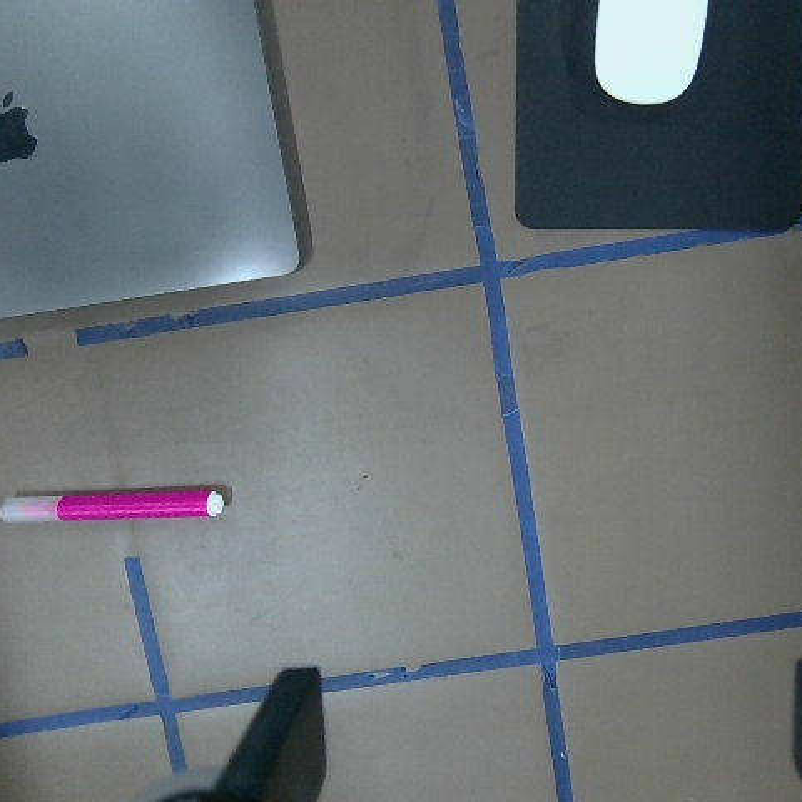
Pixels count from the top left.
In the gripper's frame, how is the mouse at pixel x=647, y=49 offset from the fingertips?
In the gripper frame, the offset from the fingertips to the mouse at pixel x=647, y=49 is 2.8 inches to the right, 8.9 inches up and 11.3 inches forward.
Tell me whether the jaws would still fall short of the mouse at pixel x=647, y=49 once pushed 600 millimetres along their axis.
No.
